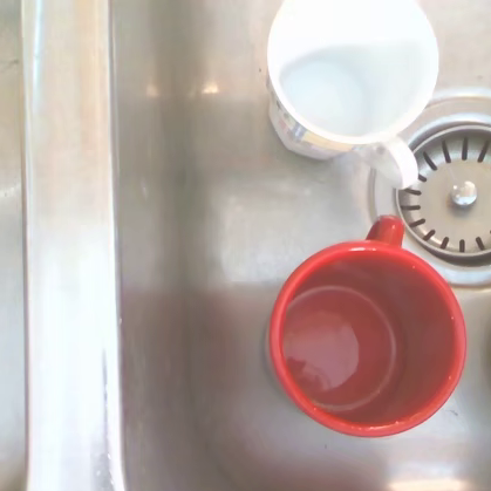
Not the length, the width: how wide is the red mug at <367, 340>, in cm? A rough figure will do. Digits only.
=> 10
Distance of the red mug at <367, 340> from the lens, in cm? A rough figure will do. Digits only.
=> 43
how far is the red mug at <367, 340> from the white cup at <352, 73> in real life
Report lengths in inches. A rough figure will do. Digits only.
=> 6
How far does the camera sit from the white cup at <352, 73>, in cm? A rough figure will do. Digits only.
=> 42
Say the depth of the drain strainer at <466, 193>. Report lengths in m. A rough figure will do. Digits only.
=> 0.43
